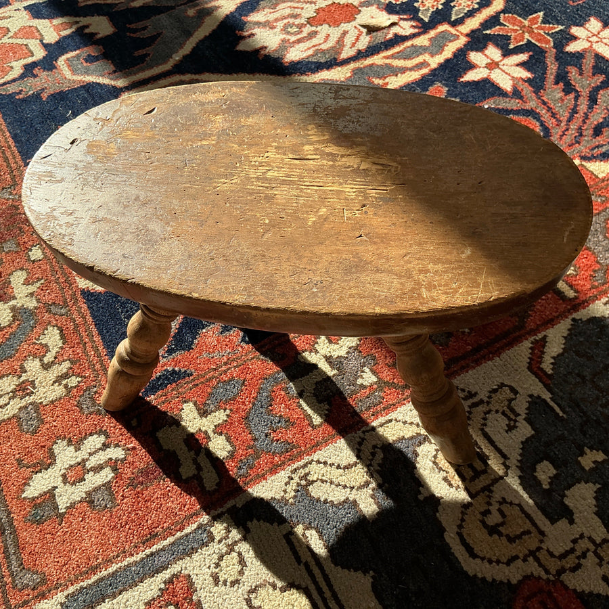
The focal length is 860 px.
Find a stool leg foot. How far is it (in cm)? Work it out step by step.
Position in the image: (434, 396)
Edge pixels: (404, 337), (465, 463)
Size in pixels = sqrt((465 - 404)^2 + (463 - 337)^2) = 140 px
Real size ≈ 10.6 cm
Distance = focal length * real size / size in pixels = 860 * 10.6 / 140 = 65.1 cm
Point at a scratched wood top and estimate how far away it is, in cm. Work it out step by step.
Position in the image: (311, 208)
Edge pixels: (23, 191), (587, 224)
Size in pixels = sqrt((587 - 23)^2 + (224 - 191)^2) = 565 px
Real size ≈ 36.8 cm
Distance = focal length * real size / size in pixels = 860 * 36.8 / 565 = 56.0 cm
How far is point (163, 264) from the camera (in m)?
0.533
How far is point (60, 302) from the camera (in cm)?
82.8
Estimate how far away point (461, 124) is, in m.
0.614
